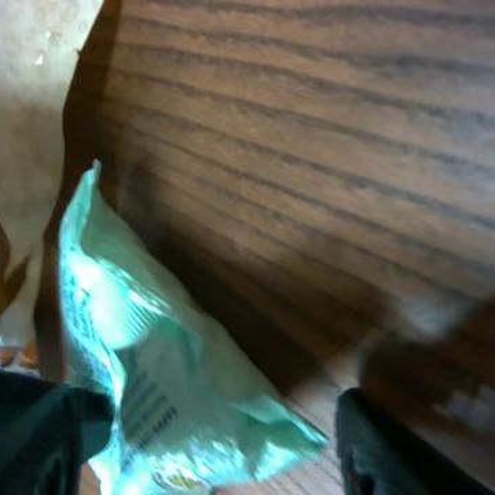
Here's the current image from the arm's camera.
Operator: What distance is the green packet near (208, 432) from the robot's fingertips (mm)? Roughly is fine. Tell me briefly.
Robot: Around 7 millimetres to the green packet near (208, 432).
